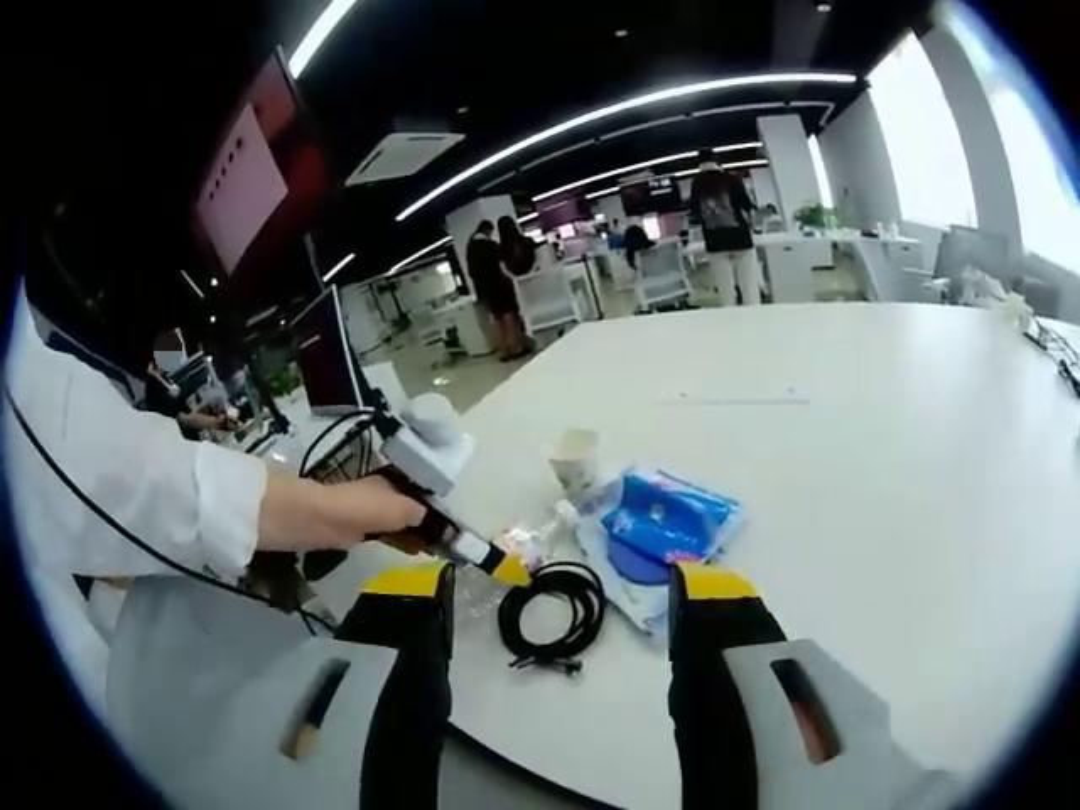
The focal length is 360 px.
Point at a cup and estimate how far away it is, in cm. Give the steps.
Position in the image: (571, 459)
Opposite edges: (573, 429), (573, 495)
Span in pixels = 495 − 429 = 66 px
Real span ≈ 8.5 cm
Depth = focal length × real span / span in pixels = 360 × 8.5 / 66 = 46.4 cm
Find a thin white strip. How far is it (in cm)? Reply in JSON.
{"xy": [604, 110], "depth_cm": 294.6}
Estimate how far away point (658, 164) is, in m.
4.663
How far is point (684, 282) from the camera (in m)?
2.713
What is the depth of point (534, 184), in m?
5.336
